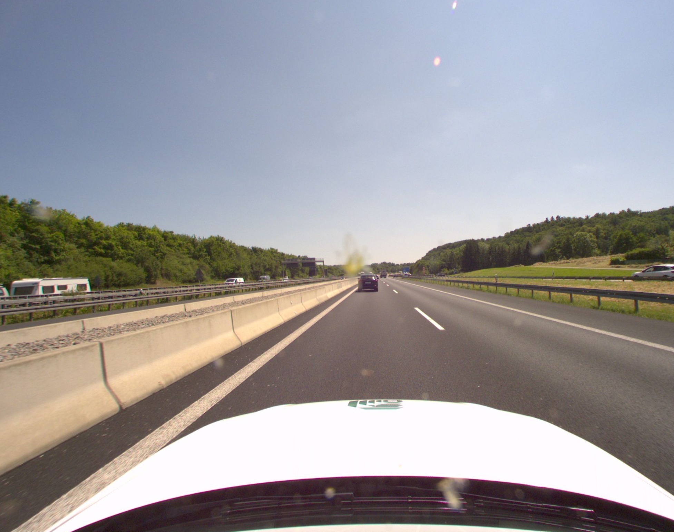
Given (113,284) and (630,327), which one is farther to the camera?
(113,284)

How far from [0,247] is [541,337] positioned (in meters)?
56.7

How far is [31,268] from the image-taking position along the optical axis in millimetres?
43695

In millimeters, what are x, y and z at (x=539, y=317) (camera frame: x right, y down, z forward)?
(6706, 1681, 10327)

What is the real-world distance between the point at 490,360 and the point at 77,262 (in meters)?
58.2

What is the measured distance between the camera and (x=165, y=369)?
16.6ft

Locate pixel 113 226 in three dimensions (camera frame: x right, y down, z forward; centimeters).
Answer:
(-4039, -701, 6612)

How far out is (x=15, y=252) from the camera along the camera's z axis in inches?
1722

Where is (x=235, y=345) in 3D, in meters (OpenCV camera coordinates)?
(-2.08, 1.66, 7.29)

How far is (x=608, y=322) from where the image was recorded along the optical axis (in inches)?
347

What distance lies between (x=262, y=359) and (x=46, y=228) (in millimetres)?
55537

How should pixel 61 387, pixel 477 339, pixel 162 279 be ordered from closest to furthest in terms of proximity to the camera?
pixel 61 387
pixel 477 339
pixel 162 279

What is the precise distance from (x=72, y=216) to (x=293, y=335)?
67.4 metres

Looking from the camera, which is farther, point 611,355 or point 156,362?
point 611,355

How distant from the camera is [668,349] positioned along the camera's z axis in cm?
568

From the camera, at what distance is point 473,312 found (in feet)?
39.6

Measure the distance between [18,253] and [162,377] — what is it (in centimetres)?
5184

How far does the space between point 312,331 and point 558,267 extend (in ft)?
271

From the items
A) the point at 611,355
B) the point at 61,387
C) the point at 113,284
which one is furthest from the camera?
the point at 113,284

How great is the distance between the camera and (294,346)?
23.6 ft

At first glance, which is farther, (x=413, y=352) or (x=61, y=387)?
(x=413, y=352)

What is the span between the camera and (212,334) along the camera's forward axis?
6.68m

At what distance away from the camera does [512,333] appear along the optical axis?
7807 mm
